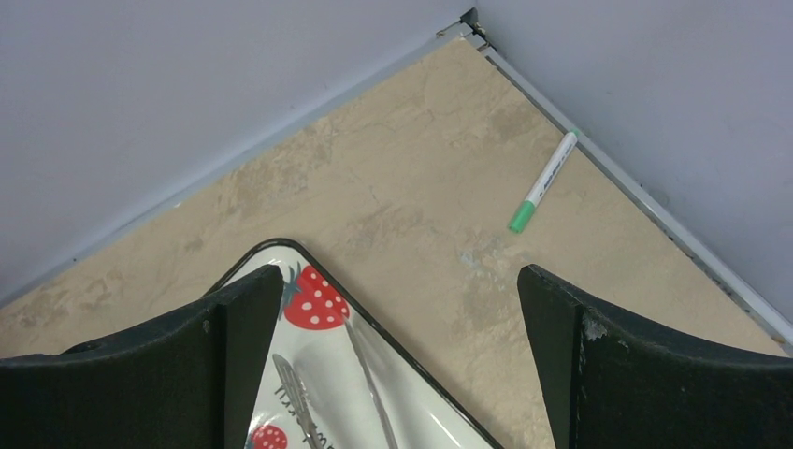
The left/right gap between the gripper fingers and the green marker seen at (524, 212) measures one hundred thirteen millimetres to the right.
Counting only the direction the gripper points, the green marker is ahead of the jaw tips by one hundred sixty-five millimetres.
